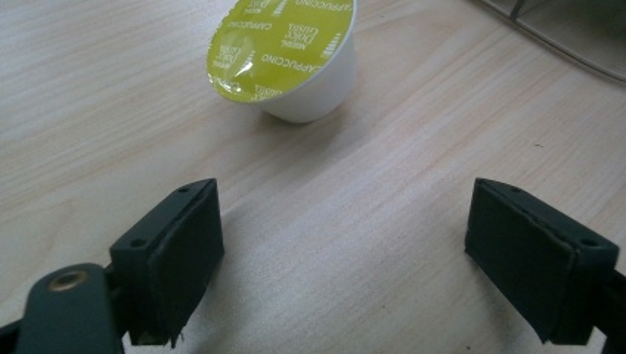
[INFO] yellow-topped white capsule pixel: [285, 56]
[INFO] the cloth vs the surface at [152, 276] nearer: No cloth visible
